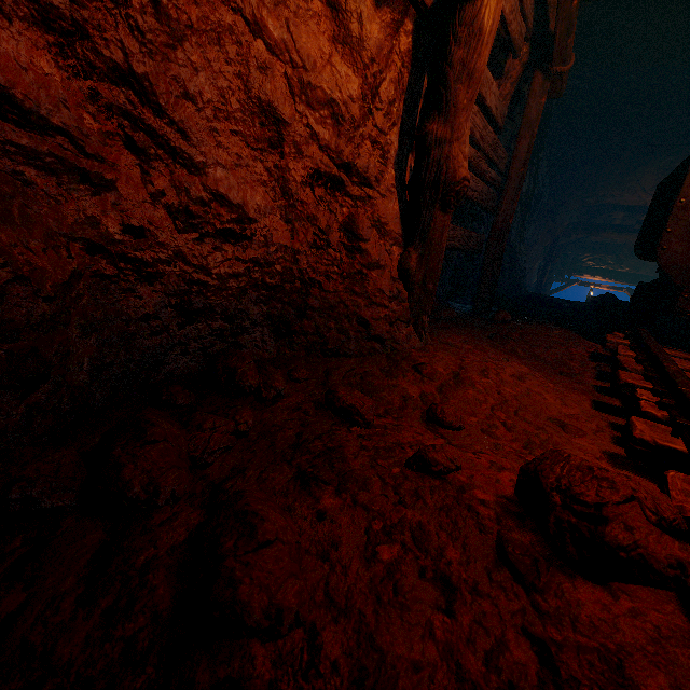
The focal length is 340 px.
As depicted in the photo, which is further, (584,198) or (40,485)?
(584,198)

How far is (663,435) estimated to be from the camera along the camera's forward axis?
1.37 metres

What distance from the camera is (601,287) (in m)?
16.9

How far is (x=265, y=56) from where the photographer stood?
1.71 meters

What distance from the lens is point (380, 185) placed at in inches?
90.9

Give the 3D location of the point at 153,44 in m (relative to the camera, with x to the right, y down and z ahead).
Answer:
(-0.73, -1.15, 1.32)

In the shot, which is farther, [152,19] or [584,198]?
[584,198]

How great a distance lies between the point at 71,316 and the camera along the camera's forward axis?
4.17 feet

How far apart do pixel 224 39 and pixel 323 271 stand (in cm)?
122

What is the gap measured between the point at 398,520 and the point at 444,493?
0.20 metres

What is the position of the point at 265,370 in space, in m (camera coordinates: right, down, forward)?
(-0.42, 0.13, 1.83)

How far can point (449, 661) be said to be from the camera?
62cm

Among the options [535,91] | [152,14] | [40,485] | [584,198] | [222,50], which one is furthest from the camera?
[584,198]

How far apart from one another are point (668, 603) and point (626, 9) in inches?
317

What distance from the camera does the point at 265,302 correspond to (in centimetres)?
219

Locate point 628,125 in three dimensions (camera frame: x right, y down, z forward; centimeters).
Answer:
(632, -490, 771)

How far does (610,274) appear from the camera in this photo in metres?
14.7

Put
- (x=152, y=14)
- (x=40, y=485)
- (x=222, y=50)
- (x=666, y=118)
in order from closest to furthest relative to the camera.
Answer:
(x=40, y=485) < (x=152, y=14) < (x=222, y=50) < (x=666, y=118)

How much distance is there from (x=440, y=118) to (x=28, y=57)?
2.00 metres

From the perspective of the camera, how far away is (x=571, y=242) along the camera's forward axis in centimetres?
1321

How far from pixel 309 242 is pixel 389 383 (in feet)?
3.40

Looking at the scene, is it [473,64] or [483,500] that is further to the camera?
[473,64]

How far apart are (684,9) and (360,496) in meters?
8.13
